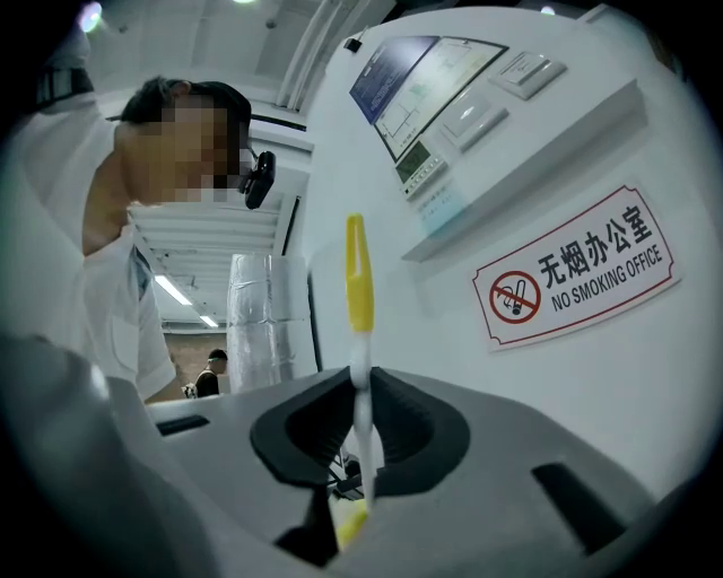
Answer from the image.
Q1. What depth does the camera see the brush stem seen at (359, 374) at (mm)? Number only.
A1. 96

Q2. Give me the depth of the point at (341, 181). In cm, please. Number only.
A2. 62.5

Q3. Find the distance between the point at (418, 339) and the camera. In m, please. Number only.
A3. 0.302

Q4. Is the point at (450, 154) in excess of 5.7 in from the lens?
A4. Yes.

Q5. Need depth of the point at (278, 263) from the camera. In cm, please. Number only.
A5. 78.1

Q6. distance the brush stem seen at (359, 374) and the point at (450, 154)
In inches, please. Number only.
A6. 11.4

